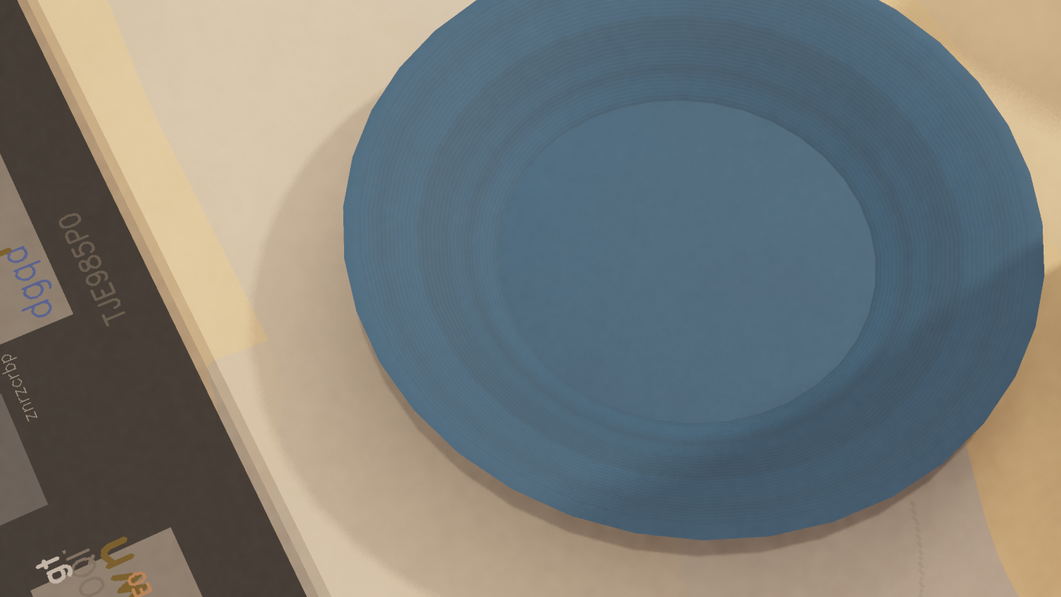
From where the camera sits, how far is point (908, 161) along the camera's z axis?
1.304ft

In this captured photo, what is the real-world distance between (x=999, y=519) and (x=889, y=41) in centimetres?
10.7

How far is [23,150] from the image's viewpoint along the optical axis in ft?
4.168

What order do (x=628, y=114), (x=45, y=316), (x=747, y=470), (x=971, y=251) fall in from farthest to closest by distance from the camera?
(x=45, y=316), (x=628, y=114), (x=971, y=251), (x=747, y=470)

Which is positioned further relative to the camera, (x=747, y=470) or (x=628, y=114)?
(x=628, y=114)

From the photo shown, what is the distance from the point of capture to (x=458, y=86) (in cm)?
40.0

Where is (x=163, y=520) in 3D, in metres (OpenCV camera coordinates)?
(-0.223, 0.135, 1.136)

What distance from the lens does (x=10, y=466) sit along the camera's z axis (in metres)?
1.152

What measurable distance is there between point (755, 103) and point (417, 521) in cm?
12.1

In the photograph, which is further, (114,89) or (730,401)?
(114,89)

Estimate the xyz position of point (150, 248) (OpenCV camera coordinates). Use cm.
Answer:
(-8.1, -1.1, 39.8)

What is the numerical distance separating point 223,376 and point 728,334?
4.08 inches

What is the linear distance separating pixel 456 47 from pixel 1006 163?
0.118 metres

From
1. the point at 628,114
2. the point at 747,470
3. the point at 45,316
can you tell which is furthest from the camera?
the point at 45,316

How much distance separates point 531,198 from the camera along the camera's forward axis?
15.72 inches

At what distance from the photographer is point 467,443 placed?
35.3 cm

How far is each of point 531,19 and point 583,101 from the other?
0.021 metres

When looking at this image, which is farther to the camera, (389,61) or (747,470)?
(389,61)

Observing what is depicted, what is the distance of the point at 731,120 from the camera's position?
41.0 cm

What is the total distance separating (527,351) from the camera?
379 mm

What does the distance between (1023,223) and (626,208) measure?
8.2 centimetres

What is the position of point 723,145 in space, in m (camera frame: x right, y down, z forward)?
(0.042, -0.033, 0.407)

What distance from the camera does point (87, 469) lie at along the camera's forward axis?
3.780 feet
